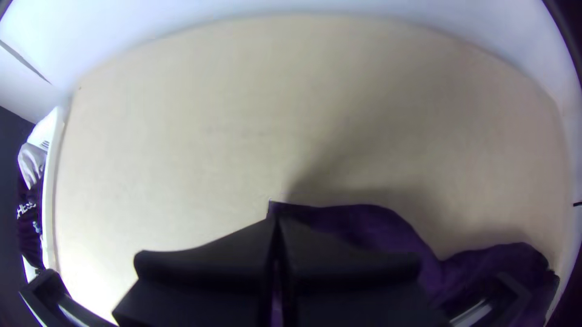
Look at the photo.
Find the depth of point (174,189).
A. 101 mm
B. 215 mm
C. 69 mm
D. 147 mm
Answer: D. 147 mm
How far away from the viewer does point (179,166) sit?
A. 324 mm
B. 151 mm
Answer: B. 151 mm
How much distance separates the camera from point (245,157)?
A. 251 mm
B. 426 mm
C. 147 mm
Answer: C. 147 mm
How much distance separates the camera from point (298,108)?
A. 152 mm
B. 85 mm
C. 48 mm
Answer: A. 152 mm
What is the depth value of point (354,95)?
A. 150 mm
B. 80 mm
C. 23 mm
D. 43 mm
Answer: A. 150 mm
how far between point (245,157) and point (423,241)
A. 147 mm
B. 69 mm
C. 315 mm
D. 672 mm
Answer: A. 147 mm
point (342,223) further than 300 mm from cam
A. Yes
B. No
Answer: B. No
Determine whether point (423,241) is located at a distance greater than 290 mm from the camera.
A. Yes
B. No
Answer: B. No
